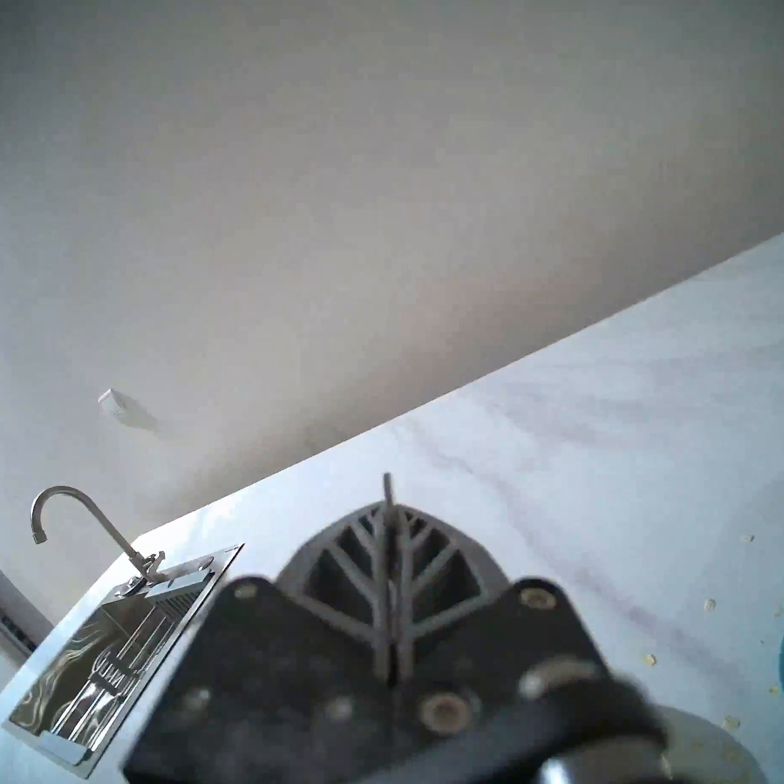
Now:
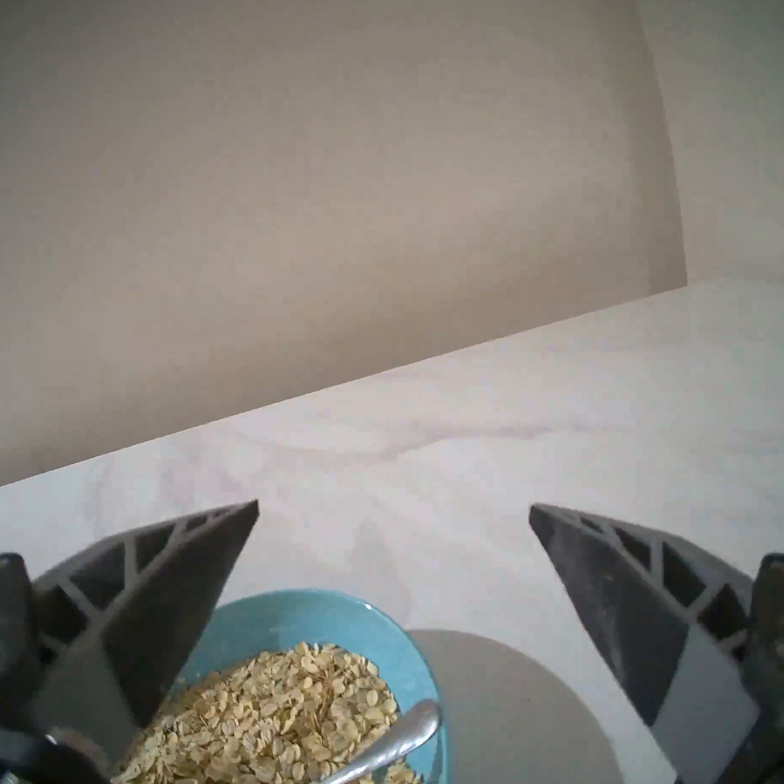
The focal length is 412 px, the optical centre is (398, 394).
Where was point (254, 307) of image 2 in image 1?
[522, 239]
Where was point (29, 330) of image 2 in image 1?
[289, 315]
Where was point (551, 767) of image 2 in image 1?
out of view
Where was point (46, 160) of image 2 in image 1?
[272, 137]
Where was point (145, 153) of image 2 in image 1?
[381, 103]
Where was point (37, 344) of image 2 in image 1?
[299, 326]
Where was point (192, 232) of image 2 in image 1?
[447, 175]
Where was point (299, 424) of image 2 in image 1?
[644, 340]
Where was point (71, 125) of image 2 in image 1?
[291, 94]
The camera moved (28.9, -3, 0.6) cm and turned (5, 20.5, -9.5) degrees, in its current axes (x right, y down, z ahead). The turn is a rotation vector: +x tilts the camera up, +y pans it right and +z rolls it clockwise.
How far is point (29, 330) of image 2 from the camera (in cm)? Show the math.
In image 1: (289, 315)
Lens distortion: too large to triangulate
Depth by eye ≈ 81.8 cm
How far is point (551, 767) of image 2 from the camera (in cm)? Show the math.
In image 1: out of view, so can't triangulate
Depth by eye ≈ 15.6 cm
